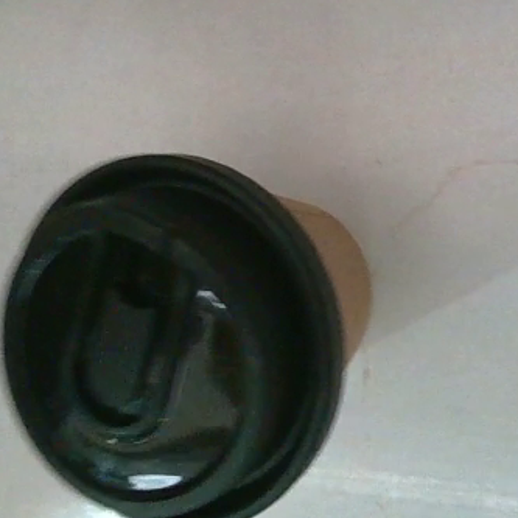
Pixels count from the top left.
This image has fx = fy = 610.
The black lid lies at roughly 5.0 in from the camera.
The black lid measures 3.1 in across.
